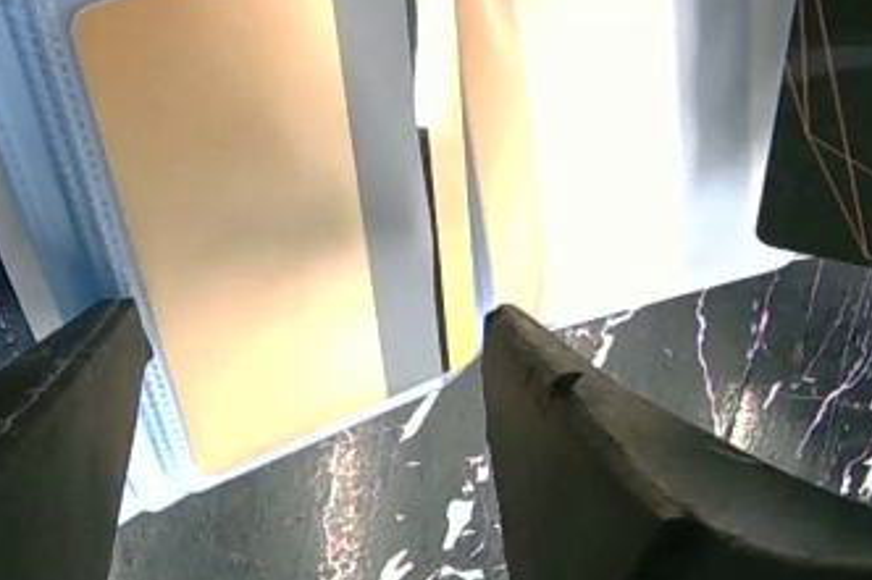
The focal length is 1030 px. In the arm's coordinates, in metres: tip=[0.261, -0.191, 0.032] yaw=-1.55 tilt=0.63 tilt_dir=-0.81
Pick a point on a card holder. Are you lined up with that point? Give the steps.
Card holder: pixel (382, 77)
Where the gripper would land, going straight down: (271, 286)
Gap right in the image ≈ 0.016 m
Gap up in the image ≈ 0.033 m
Image right, in the arm's axes = (cos(yaw), sin(yaw)) = (cos(-1.55), sin(-1.55)) = (0.021, -1.000)
Image up, in the arm's axes = (-sin(yaw), cos(yaw)) = (1.000, 0.021)
Move = gap right * image right + gap up * image up = 0.016 * (0.021, -1.000) + 0.033 * (1.000, 0.021) = (0.033, -0.015) m
New position = tip + move = (0.261, -0.191) + (0.033, -0.015) = (0.294, -0.206) m
Length of the move = sqrt(0.033^2 + (-0.015)^2) = 0.036 m
Lined up (within 0.02 m)? 0.036 >= 0.02, so no
